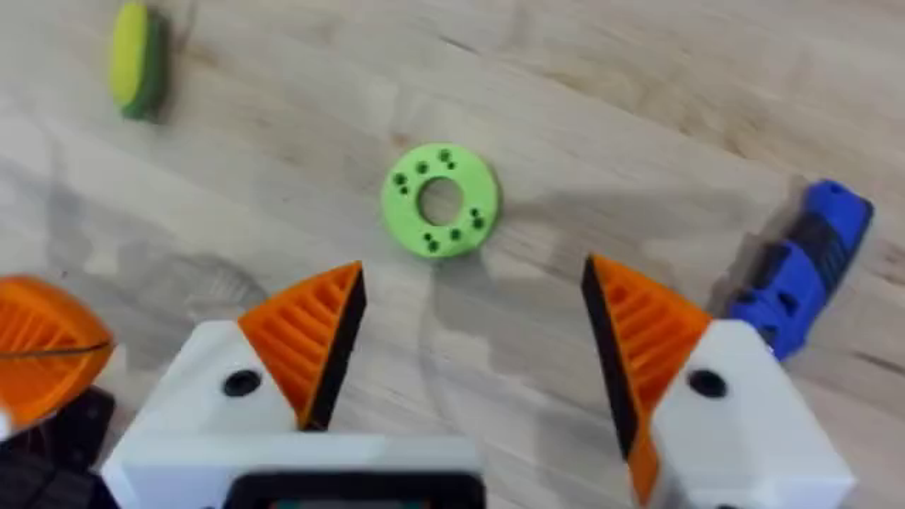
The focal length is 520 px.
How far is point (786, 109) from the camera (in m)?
0.382
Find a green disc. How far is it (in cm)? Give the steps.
Location: (439, 160)
Edge pixels: (382, 200), (498, 200)
Apparent span = 498 − 382 = 116 px
Real span ≈ 8.9 cm
Depth = focal length × real span / apparent span = 520 × 8.9 / 116 = 39.9 cm
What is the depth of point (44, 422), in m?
0.444
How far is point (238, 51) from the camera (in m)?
0.422
